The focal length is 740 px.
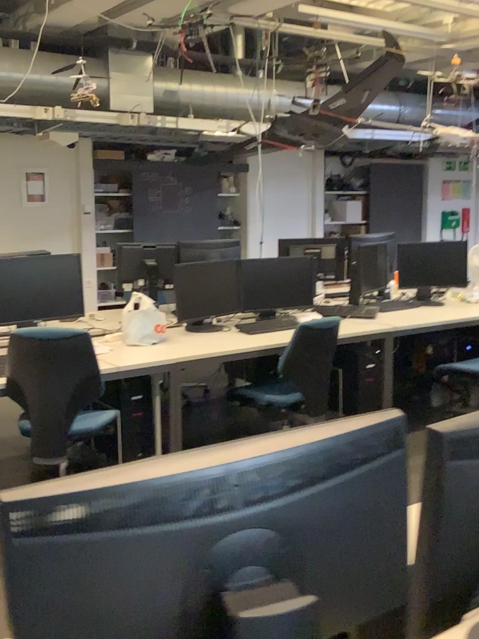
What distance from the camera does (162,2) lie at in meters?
4.80

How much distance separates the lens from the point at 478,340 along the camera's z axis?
16.4 feet

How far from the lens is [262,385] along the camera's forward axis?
14.1 feet

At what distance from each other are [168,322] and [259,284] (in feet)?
2.57

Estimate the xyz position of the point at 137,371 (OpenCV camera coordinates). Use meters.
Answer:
(-0.52, 0.26, 3.75)

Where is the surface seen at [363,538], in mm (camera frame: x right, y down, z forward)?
(167, 293, 1017)

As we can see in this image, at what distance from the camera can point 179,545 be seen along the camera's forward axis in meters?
0.89

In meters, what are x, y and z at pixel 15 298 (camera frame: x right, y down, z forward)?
(-1.20, -0.11, 3.93)

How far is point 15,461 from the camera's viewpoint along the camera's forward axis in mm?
4156

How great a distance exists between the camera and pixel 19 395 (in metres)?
3.20

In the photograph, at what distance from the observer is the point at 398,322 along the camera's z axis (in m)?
4.82

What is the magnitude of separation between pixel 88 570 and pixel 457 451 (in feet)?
1.96

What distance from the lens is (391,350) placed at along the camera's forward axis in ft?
15.7

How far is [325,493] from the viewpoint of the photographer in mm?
984

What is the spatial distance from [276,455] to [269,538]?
0.10m
